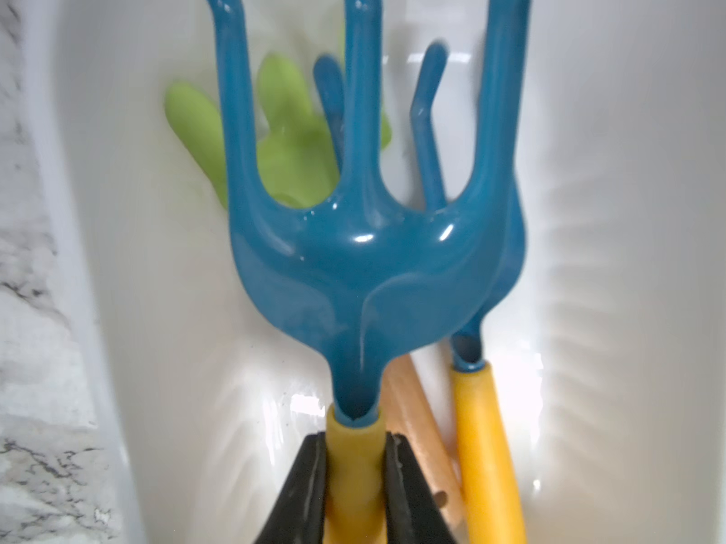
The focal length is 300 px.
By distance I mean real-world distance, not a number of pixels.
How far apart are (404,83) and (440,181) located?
0.039m

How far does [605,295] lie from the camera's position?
14.6 centimetres

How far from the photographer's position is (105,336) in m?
0.124

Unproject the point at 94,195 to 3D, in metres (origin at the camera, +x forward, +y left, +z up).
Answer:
(0.117, 0.107, 0.029)

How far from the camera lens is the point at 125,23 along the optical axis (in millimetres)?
110

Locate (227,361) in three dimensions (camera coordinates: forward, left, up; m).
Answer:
(0.131, 0.060, -0.037)

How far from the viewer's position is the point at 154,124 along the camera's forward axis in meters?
0.116

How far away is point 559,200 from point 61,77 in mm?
204

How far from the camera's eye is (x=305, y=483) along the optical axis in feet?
0.229

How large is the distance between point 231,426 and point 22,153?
0.132 m

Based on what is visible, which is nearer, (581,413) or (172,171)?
(172,171)

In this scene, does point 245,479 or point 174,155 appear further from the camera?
point 245,479

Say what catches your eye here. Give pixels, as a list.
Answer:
- hand rake [359, 274]

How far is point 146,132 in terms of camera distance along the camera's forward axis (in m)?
0.116

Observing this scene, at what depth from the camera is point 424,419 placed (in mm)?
128

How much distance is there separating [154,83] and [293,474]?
0.446 ft

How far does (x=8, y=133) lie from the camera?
0.111 m

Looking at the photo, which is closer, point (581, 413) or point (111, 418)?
point (111, 418)
